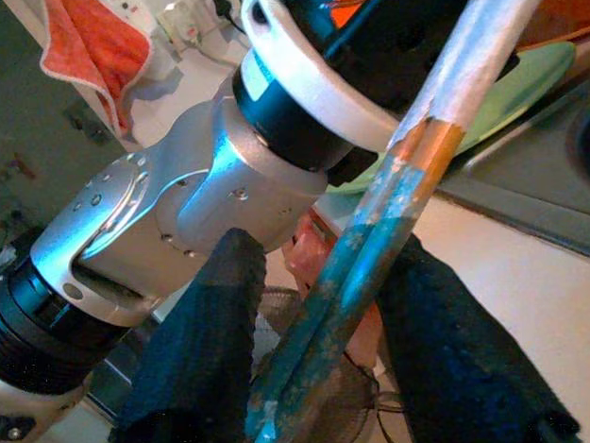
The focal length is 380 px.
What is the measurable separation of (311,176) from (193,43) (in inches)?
26.48

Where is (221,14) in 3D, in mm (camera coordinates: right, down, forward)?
(-130, -365, 659)

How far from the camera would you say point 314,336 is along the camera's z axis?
0.274ft

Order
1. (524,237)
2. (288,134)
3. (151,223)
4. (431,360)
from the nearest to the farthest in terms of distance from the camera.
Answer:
(431,360)
(288,134)
(151,223)
(524,237)

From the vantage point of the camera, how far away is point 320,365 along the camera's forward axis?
0.083 m

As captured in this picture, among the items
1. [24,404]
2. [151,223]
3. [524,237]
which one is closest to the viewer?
[151,223]

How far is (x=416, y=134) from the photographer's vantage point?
0.248 feet

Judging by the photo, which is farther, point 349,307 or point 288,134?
point 288,134

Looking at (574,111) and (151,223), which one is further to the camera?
(574,111)

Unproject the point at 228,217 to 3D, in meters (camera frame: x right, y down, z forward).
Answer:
(-0.023, -0.001, 0.132)

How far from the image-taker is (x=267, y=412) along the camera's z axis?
0.276ft

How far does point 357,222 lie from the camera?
0.271 feet

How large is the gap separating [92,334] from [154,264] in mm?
48

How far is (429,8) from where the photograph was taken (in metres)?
0.084

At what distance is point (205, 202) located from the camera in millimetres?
129

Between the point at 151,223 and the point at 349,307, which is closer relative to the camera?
the point at 349,307

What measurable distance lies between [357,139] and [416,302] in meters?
0.045

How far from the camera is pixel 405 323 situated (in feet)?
0.239

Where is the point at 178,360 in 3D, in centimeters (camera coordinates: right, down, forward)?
(-1.9, 2.2, 6.1)

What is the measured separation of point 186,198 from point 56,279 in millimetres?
74

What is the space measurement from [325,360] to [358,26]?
7.5cm

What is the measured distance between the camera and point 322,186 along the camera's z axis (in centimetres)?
13.2

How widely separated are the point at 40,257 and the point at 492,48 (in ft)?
0.591
